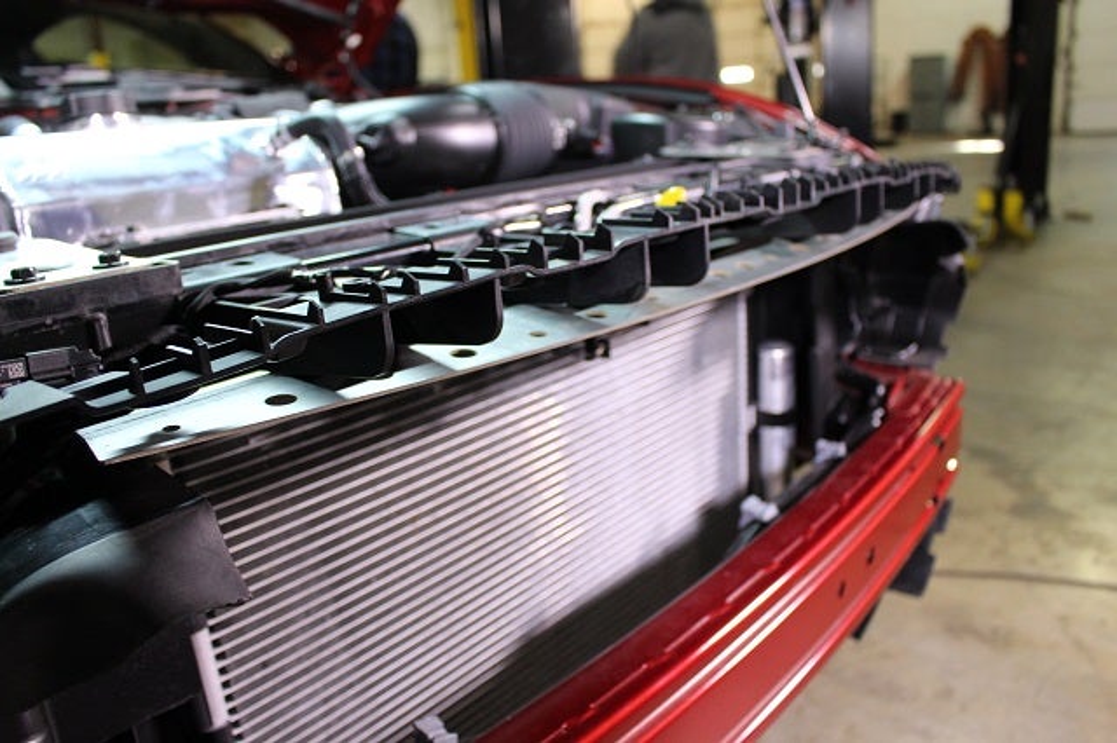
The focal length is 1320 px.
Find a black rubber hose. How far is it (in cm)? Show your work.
Position in the image: (341, 157)
Endpoints: (308, 114), (374, 203)
Size in the image = sqrt((374 - 308)^2 + (203 - 114)^2) = 111 px
Physical size ≈ 12.0 cm
Depth = focal length * physical size / size in the image = 1320 * 12.0 / 111 = 142.7 cm
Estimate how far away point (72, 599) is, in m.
0.896
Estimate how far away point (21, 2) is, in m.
1.918
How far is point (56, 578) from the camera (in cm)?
89.3
